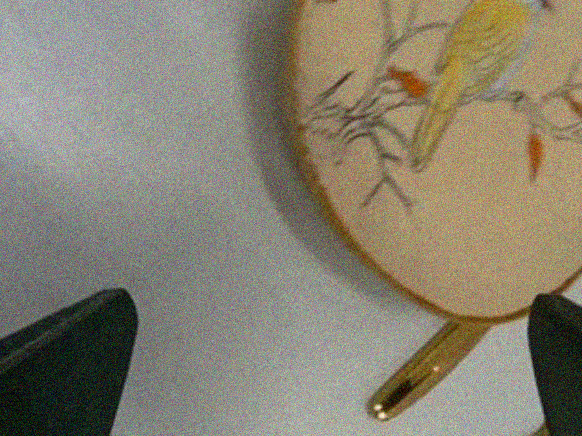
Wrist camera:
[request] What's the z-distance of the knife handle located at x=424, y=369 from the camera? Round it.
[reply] approx. 11 inches
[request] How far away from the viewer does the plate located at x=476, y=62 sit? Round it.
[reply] approx. 11 inches
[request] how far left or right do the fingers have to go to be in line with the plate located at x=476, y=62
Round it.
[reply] right by 2 inches
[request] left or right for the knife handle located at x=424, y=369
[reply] right
